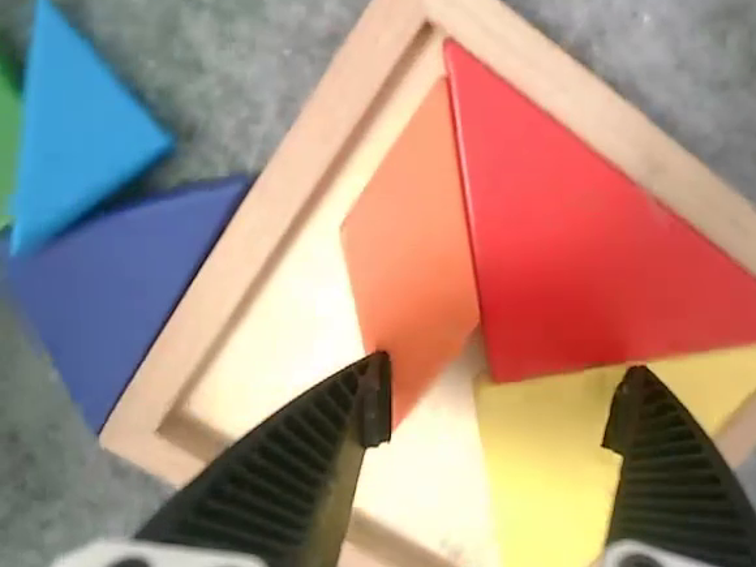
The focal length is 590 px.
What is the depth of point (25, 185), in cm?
10.9
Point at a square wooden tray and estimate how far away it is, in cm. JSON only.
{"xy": [262, 326], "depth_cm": 13.3}
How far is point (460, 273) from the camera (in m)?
0.12
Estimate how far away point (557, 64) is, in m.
0.11
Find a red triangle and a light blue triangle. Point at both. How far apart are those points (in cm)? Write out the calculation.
Red triangle: pixel (595, 276), depth: about 12.5 cm
Light blue triangle: pixel (91, 137), depth: about 11.2 cm
Gap in the image plane: about 10.3 cm
Depth gap = 12.5 - 11.2 = 1.3 cm
Total distance = sqrt(gap in the image plane^2 + depth gap^2) = sqrt(10.3^2 + 1.3^2) = 10.4 cm
